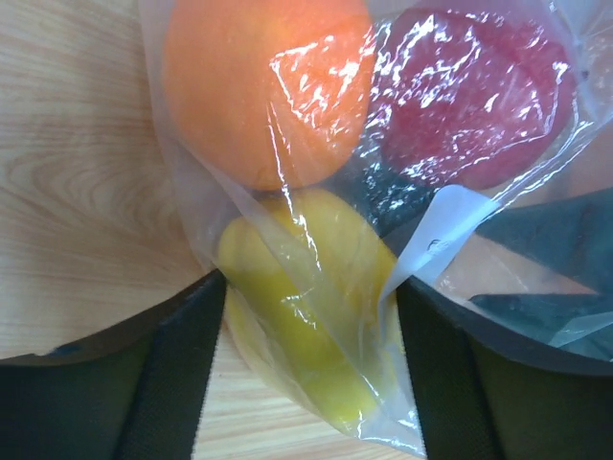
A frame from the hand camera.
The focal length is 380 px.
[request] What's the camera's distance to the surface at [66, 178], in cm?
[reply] Around 13.1 cm.
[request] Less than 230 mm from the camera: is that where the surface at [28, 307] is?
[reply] Yes
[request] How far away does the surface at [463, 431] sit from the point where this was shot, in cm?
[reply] Its depth is about 8.5 cm.
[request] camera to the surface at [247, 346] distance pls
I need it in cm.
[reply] Its depth is about 15.7 cm.
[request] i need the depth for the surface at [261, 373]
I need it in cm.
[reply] The depth is 16.5 cm.
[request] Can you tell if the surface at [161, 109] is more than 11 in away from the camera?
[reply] No
